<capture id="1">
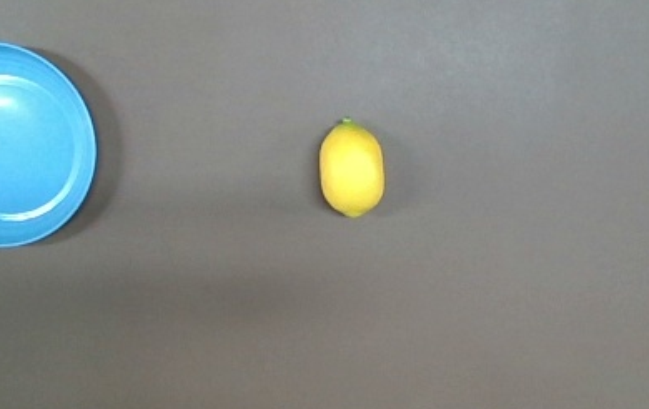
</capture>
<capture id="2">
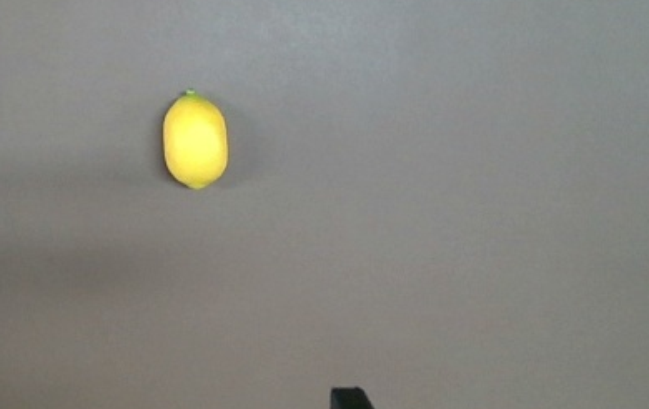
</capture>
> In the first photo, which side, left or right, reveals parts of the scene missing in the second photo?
left
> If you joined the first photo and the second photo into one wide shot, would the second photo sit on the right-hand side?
yes
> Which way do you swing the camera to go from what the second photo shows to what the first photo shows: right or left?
left
